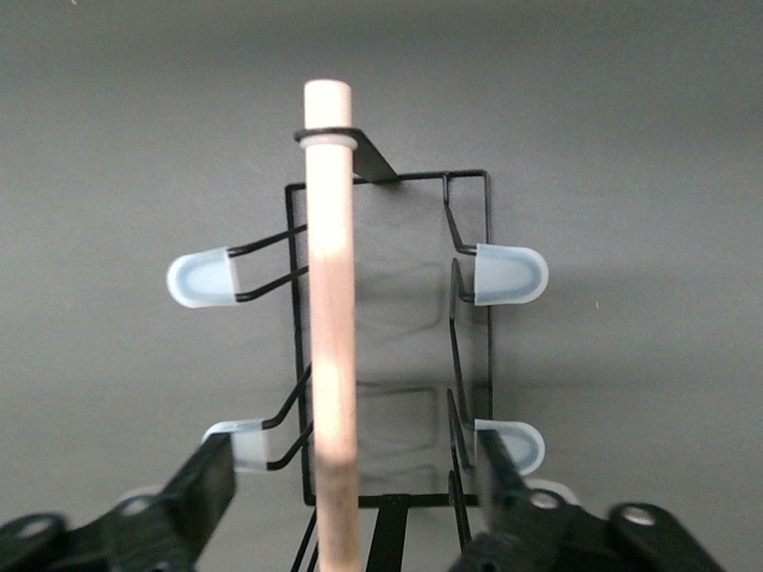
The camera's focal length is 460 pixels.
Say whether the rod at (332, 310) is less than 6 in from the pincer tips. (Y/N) Y
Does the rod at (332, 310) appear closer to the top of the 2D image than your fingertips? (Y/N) Y
